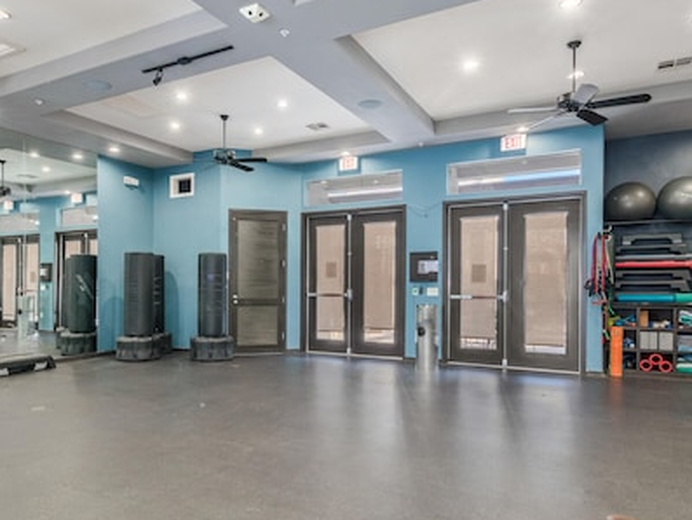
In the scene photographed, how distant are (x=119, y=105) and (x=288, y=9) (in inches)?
138

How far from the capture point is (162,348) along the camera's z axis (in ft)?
25.7

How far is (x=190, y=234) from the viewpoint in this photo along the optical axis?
8372 mm

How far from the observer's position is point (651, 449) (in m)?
3.75

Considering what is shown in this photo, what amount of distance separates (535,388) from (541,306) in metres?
1.66

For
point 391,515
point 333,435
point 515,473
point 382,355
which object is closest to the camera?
point 391,515

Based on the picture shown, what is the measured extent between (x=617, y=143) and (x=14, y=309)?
455 inches

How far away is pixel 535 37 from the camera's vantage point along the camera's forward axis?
480 centimetres

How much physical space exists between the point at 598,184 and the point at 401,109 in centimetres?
302

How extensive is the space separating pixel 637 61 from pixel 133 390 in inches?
260

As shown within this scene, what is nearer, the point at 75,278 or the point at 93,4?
the point at 93,4

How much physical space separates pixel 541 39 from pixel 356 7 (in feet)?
6.62

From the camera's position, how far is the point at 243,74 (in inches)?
211

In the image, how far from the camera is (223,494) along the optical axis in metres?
2.65

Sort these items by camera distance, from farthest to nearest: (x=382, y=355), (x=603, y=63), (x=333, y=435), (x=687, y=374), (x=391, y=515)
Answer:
(x=382, y=355)
(x=687, y=374)
(x=603, y=63)
(x=333, y=435)
(x=391, y=515)

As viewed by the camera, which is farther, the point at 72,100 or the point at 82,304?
the point at 82,304

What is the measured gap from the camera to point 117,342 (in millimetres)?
7343

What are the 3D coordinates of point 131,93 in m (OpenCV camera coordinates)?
(-2.73, -2.09, 5.86)

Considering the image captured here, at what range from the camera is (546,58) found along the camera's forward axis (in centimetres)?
526

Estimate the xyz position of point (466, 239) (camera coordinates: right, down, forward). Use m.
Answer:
(1.85, -0.29, 7.68)

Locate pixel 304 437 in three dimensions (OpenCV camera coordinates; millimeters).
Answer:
(-353, 1435, 3734)

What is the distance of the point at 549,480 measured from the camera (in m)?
3.06

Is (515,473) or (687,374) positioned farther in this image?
(687,374)
